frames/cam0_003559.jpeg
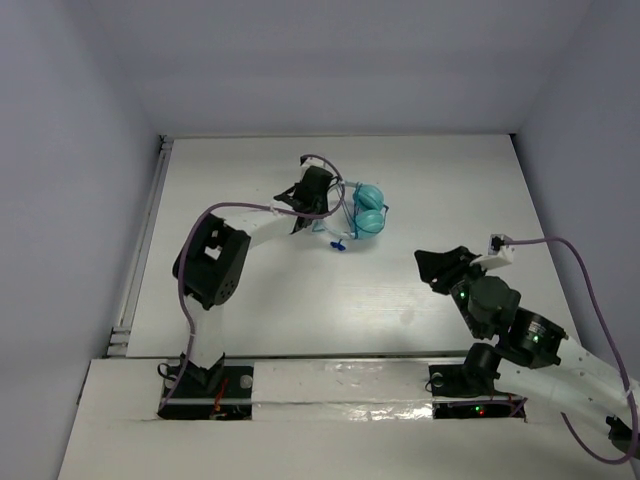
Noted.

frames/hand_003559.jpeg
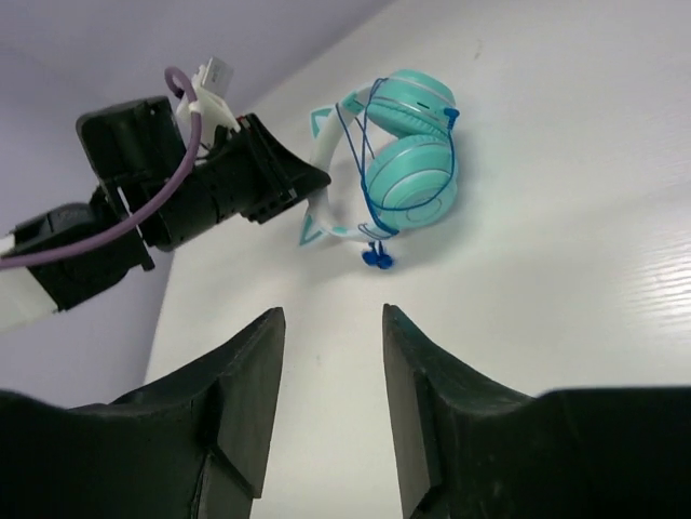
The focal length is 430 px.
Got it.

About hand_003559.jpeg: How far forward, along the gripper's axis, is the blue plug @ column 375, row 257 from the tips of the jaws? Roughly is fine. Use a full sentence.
Only counting the approach direction, the blue plug @ column 375, row 257 is forward of the fingertip plane by 8 in.
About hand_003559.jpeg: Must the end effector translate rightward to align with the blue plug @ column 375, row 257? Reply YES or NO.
YES.
